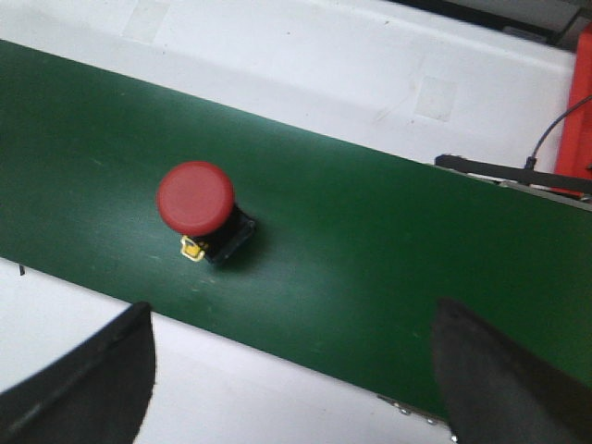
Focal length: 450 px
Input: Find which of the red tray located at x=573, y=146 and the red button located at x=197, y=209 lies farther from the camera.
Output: the red tray
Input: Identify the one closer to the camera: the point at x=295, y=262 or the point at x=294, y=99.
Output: the point at x=295, y=262
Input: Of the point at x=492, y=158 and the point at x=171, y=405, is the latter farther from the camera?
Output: no
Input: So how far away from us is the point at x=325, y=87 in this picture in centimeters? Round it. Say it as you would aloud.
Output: forty-one centimetres
